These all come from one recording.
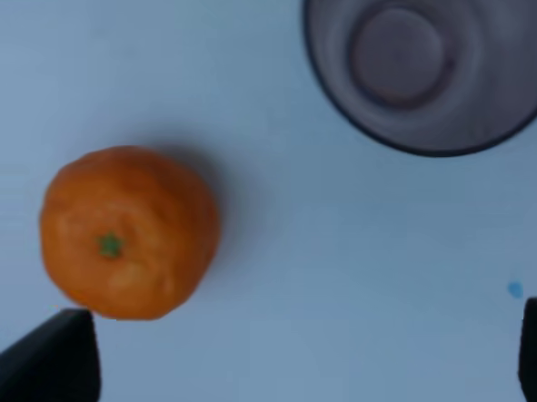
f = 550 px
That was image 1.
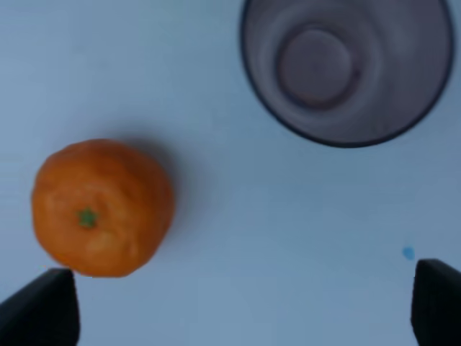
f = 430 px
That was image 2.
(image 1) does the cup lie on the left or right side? right
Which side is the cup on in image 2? right
